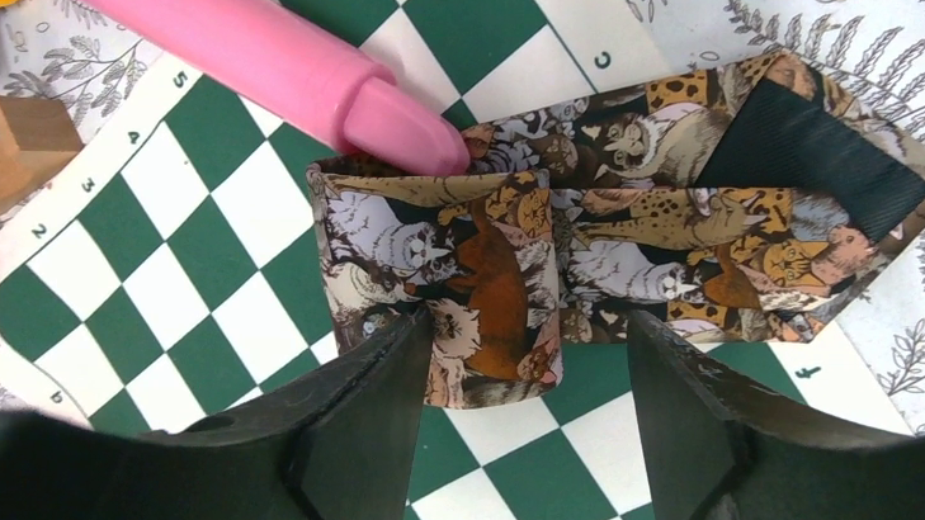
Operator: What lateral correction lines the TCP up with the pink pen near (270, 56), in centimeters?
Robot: Roughly 7.8 centimeters to the left for the pink pen near (270, 56).
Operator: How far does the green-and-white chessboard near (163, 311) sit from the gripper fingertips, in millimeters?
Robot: That's about 189 millimeters.
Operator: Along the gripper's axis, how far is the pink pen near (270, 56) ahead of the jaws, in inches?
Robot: Estimated 2.7 inches.
